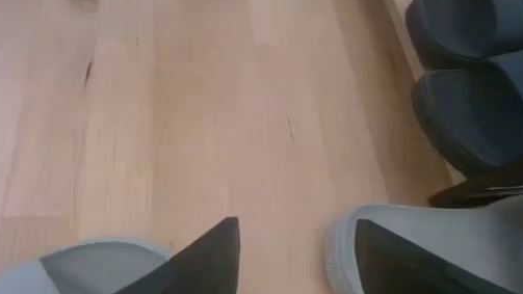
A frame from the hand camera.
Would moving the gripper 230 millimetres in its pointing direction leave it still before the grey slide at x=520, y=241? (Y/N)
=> N
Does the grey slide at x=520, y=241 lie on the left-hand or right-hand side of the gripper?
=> right
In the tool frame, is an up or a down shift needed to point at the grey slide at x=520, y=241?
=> down
